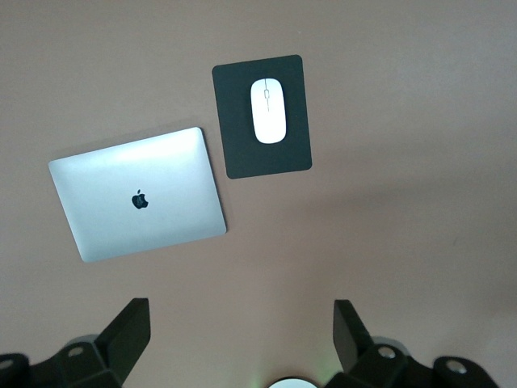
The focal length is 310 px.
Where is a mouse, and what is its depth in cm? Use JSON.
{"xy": [268, 108], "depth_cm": 56.1}
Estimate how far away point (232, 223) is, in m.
0.625
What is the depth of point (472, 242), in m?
0.631
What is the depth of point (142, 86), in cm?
57.3
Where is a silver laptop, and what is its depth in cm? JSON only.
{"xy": [139, 196], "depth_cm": 60.5}
